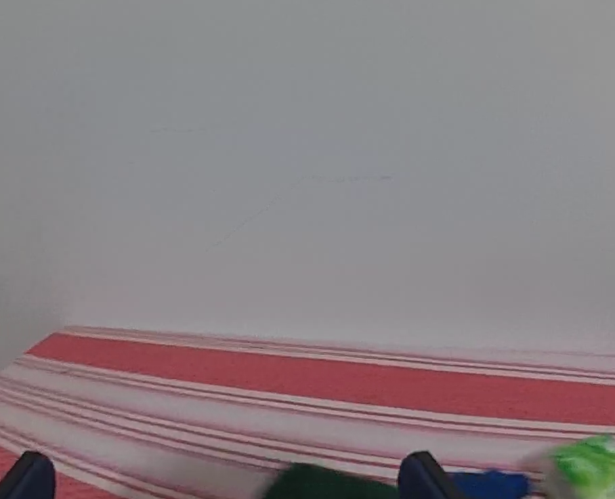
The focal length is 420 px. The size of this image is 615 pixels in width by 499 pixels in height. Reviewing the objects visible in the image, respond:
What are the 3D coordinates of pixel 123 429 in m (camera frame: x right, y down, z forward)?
(-0.159, 0.155, 0.313)

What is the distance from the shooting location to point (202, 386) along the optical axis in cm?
38.3

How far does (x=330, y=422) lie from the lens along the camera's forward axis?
324 mm

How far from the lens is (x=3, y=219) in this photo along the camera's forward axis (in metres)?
0.482

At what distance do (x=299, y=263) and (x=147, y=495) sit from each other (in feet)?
0.878

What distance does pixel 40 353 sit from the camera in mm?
462

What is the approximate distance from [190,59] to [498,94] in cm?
29.8

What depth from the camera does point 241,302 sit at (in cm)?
45.7

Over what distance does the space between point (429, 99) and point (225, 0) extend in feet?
0.709

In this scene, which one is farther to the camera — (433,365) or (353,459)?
(433,365)

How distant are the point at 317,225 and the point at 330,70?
0.154 meters

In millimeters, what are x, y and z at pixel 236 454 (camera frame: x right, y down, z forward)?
(-51, 154, 285)

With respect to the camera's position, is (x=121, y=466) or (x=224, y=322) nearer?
(x=121, y=466)

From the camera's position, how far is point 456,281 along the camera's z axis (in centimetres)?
40.6

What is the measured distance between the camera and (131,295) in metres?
0.481

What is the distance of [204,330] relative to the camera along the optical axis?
0.477 m

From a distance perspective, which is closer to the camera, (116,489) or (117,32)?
(116,489)

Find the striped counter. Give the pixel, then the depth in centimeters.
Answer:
[304,388], 37.5 centimeters
